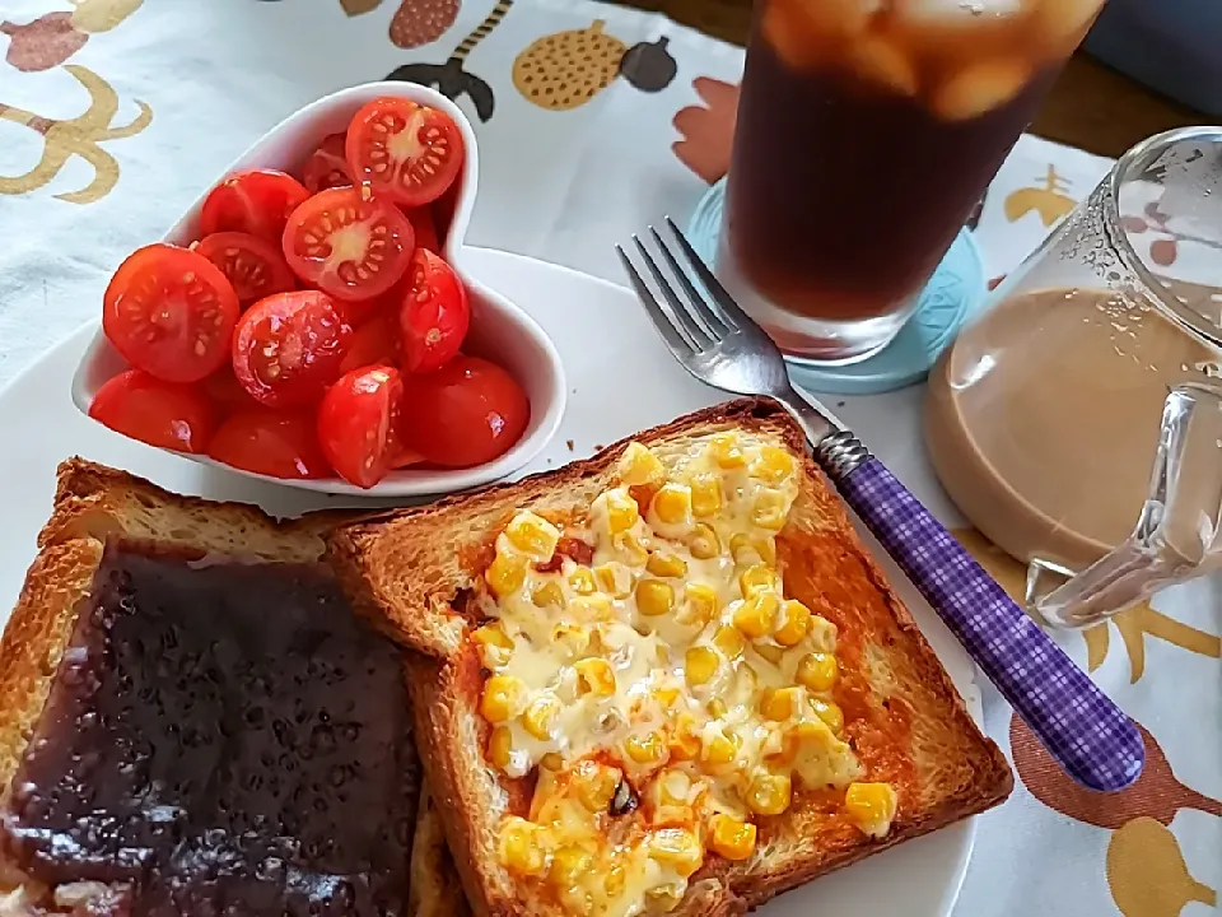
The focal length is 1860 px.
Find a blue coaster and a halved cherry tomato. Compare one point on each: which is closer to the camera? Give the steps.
Blue coaster: pixel (912, 339), depth ≈ 55.3 cm
Halved cherry tomato: pixel (169, 313), depth ≈ 44.5 cm
Comparison: 44.5 < 55.3
Closer: halved cherry tomato
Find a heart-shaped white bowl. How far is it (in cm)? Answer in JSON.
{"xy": [489, 308], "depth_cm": 47.9}
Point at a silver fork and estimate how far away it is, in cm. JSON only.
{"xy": [896, 529], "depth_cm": 48.5}
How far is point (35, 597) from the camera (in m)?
0.453
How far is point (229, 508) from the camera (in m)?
0.469
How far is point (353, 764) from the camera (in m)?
0.437
